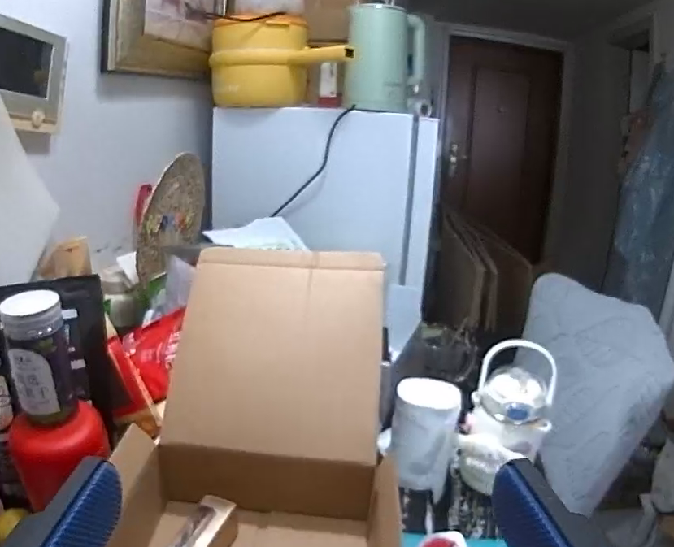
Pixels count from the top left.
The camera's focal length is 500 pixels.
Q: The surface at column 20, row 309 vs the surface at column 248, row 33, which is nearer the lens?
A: surface at column 20, row 309
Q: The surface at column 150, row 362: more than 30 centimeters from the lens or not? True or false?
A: True.
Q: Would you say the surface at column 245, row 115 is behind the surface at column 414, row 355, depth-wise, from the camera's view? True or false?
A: True.
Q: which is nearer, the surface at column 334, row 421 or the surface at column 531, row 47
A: surface at column 334, row 421
